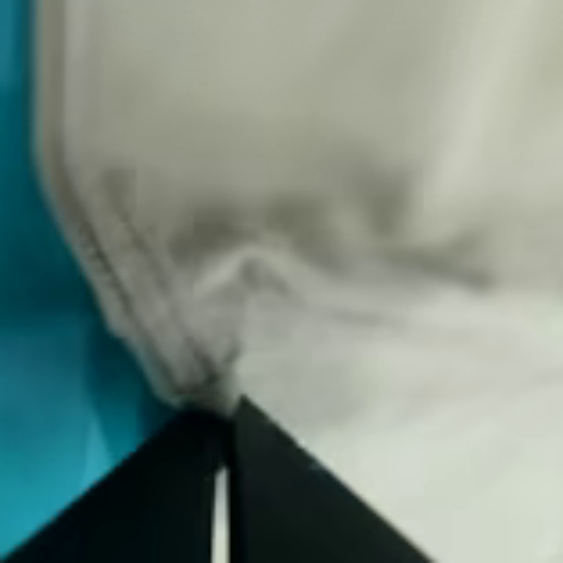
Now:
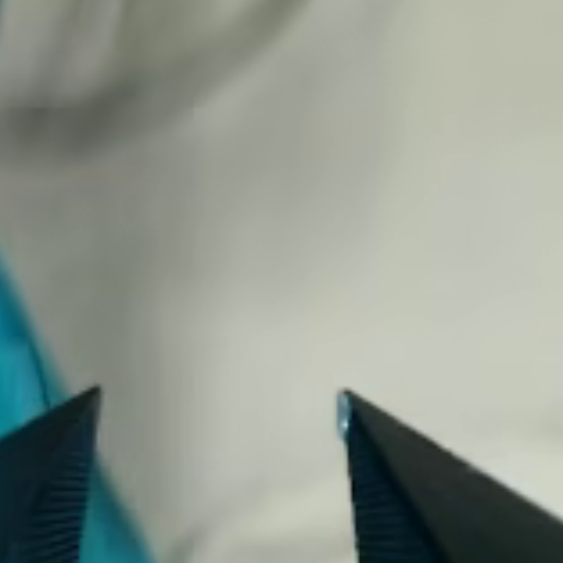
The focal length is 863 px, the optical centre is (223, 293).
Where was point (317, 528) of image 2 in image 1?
out of view
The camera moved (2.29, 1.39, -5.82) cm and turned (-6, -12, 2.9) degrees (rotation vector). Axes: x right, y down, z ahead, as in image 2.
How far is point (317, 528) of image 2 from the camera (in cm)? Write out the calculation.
In image 1: out of view, so can't triangulate
Depth ≈ 35.1 cm
